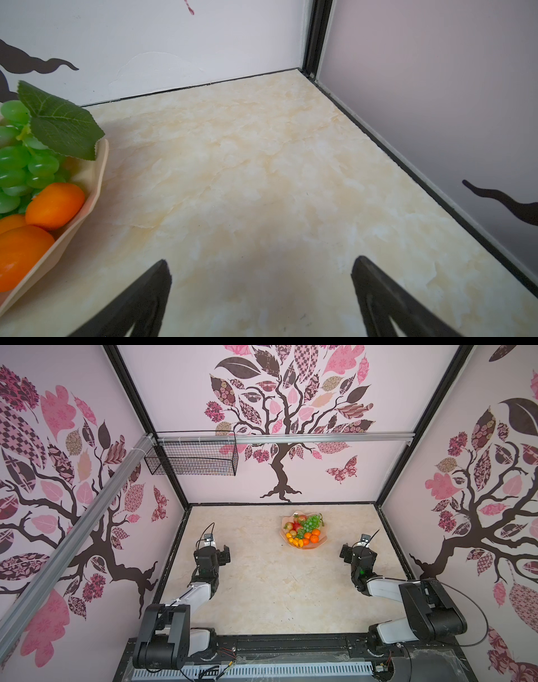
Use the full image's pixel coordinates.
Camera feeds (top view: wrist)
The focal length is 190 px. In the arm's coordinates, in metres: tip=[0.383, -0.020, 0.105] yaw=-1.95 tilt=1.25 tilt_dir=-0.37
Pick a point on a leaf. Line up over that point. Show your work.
Leaf: at (58, 122)
Where the gripper would land: (265, 310)
Offset right in the image ≈ -0.185 m
Offset up in the image ≈ 0.108 m
Image right, in the arm's axes = (cos(yaw), sin(yaw)) = (cos(-1.95), sin(-1.95)) = (-0.370, -0.929)
Image up, in the arm's axes = (-sin(yaw), cos(yaw)) = (0.929, -0.370)
Move = offset right × image right + offset up × image up = -0.185 × (-0.370, -0.929) + 0.108 × (0.929, -0.370) = (0.169, 0.132) m
New position = tip + move = (0.383, -0.020) + (0.169, 0.132) = (0.552, 0.112) m
Length of the move = √(0.169² + 0.132²) = 0.214 m
Lined up before moving (within 0.02 m)? 0.214 ≥ 0.02, so no
